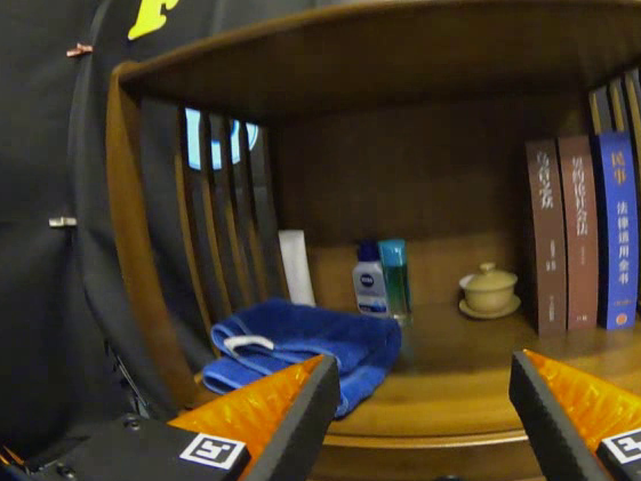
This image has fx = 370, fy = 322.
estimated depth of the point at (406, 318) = 20.9 inches
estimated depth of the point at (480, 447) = 9.1 inches
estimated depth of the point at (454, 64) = 13.2 inches
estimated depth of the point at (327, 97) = 18.1 inches
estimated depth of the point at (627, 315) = 12.7 inches
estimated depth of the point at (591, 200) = 13.2 inches
